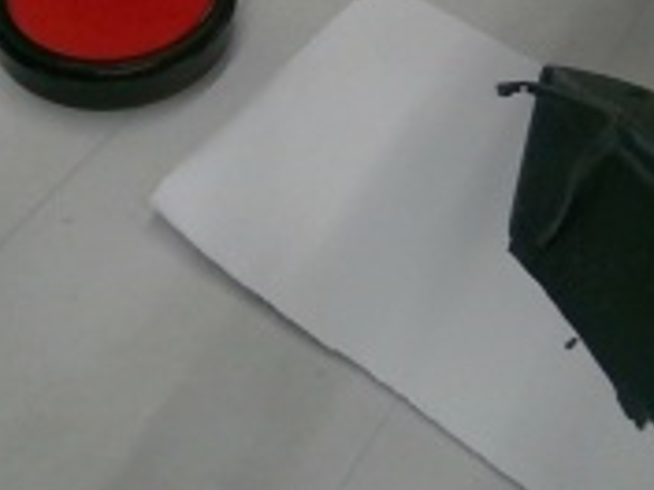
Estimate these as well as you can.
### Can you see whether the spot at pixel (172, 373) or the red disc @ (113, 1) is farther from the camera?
The red disc @ (113, 1)

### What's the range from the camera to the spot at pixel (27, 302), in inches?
7 inches

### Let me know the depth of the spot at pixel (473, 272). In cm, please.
19 centimeters

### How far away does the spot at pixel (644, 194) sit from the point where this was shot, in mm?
77 millimeters

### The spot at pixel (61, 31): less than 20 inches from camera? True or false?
True

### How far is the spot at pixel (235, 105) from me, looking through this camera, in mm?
208 millimeters

